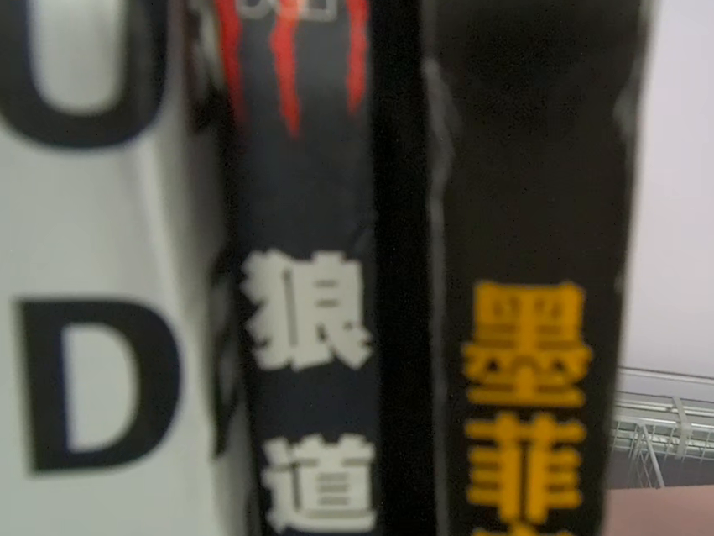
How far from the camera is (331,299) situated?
6.2 centimetres

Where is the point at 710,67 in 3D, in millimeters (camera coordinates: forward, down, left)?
(317, -121, -224)

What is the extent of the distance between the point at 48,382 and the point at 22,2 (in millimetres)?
31

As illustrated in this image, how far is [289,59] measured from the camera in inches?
2.24

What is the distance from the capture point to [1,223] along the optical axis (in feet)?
0.19

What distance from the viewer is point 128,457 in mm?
62

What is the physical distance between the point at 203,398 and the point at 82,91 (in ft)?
0.09

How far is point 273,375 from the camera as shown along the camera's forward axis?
65 mm

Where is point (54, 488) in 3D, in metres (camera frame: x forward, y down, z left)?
(0.064, 0.020, 0.028)

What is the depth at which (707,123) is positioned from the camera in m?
0.33

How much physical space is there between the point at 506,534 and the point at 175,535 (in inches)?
1.33

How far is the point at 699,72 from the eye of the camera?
0.32 meters

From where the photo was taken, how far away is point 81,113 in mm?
55

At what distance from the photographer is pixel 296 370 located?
64 millimetres

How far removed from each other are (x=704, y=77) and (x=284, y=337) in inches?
14.33

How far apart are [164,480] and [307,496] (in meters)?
0.01

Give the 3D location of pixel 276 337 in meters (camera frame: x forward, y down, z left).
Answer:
(0.064, 0.007, 0.008)
